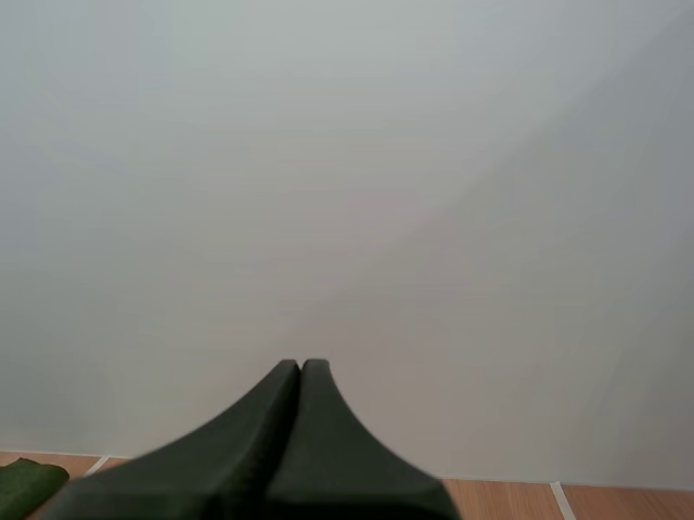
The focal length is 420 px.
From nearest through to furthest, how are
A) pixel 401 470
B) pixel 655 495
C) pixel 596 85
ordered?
pixel 401 470
pixel 596 85
pixel 655 495

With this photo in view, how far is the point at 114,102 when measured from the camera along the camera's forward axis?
461mm

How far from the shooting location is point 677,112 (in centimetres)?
40.4

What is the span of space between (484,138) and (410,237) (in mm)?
128

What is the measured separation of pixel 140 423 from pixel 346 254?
382 millimetres

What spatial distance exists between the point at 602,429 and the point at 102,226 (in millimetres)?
643

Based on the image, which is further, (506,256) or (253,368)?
(253,368)

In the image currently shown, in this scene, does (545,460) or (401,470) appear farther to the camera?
(545,460)

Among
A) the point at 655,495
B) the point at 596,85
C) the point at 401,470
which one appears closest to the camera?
the point at 401,470

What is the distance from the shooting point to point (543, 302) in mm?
462

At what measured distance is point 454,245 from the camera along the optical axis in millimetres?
461

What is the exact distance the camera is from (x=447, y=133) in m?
0.435

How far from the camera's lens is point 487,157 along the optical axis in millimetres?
436

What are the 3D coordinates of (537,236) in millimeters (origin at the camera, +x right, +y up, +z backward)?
(199, 29, -448)

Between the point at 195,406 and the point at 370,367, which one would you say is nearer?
the point at 370,367

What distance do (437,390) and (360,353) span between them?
0.102 m

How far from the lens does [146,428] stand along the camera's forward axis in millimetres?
578

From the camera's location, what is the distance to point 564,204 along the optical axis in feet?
1.432

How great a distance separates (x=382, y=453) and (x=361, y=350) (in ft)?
1.465

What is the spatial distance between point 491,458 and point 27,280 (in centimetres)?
63.7

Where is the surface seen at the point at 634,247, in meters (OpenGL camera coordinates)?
(0.297, 0.017, -0.437)

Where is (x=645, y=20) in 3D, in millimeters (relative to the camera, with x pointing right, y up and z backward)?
(274, 228, -389)

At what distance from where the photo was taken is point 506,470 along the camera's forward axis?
1.688 ft
